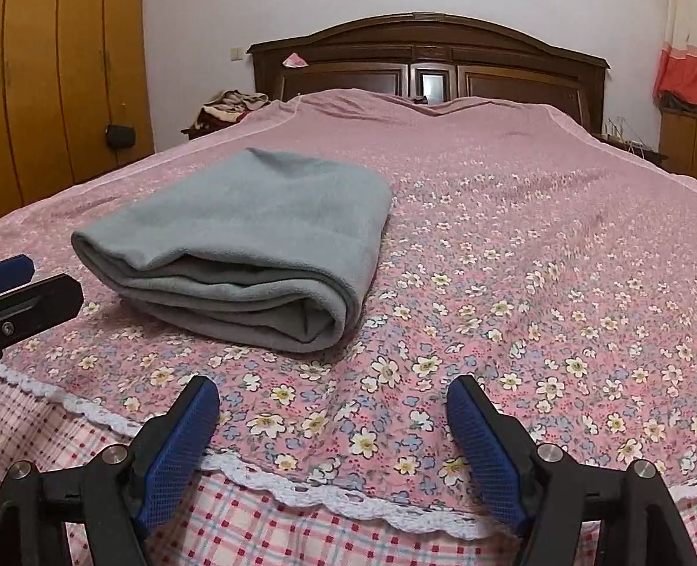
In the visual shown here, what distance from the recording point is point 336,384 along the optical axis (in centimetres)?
12.5

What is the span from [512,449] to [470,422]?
0.019 meters

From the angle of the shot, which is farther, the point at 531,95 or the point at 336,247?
the point at 531,95

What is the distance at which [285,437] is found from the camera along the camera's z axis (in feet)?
0.345

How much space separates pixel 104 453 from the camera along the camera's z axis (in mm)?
62

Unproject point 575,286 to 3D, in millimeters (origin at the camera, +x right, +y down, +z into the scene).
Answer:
(130, 2, 180)

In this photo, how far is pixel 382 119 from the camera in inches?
49.87

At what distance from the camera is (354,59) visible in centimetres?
167.0

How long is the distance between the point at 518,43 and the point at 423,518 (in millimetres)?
2046

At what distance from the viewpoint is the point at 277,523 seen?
0.081 metres

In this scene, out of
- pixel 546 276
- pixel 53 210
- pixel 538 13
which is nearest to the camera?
pixel 546 276

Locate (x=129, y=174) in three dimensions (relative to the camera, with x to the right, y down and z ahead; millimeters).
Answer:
(-450, -225, 630)

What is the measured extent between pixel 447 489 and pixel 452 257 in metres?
0.148

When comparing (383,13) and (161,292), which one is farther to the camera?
(383,13)

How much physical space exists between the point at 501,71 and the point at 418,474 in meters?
1.946

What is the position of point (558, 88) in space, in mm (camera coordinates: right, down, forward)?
(1091, -997, 1448)

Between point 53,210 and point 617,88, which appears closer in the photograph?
point 53,210

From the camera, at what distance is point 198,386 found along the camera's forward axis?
3.85 inches

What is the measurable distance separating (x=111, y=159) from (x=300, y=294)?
2346mm

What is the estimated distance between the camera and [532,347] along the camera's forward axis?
14.0 cm

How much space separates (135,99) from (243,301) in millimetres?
2581

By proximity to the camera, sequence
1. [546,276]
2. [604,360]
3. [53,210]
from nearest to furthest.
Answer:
[604,360] < [546,276] < [53,210]

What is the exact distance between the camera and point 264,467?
95mm
